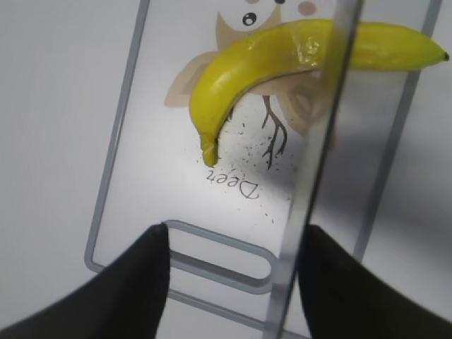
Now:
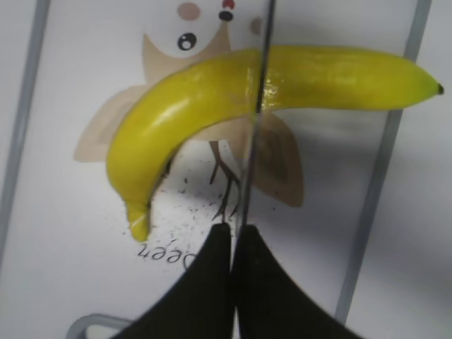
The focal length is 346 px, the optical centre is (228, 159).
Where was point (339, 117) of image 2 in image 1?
[366, 78]
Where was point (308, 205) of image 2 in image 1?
[337, 147]
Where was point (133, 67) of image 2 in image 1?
[210, 38]
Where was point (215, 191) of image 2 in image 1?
[265, 134]
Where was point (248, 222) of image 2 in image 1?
[290, 161]
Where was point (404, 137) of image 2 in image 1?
[420, 95]
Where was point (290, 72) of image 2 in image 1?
[327, 38]
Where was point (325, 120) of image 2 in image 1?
[355, 80]
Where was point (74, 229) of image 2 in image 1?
[161, 157]
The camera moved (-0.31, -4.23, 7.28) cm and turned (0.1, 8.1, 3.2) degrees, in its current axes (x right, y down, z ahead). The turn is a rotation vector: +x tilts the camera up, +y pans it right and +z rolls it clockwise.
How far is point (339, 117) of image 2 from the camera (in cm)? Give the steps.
In image 1: (366, 78)
Lens distortion: small
With the camera's turn undone = (366, 78) rotated by (-0.1, -8.1, -3.2) degrees = (308, 76)
Shift in y = 76 - 117 = -41 px
Pixels from centre = 76 - 159 = -83 px
Depth = (focal length · move down - pixels from centre · move ahead) / shift = (346 · (-4.23) - (-83) · 7.28) / (-41) = (-1463.58 - (-604.24)) / (-41) = -859.34 / (-41) = 21.0 cm
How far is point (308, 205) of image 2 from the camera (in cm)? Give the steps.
In image 1: (337, 147)
Lens distortion: small
With the camera's turn undone = (337, 147) rotated by (-0.1, -8.1, -3.2) degrees = (284, 143)
Shift in y = 143 - 205 = -62 px
Pixels from centre = 143 - 159 = -16 px
Depth = (focal length · move down - pixels from centre · move ahead) / shift = (346 · (-4.23) - (-16) · 7.28) / (-62) = (-1463.58 - (-116.48)) / (-62) = -1347.1 / (-62) = 21.7 cm
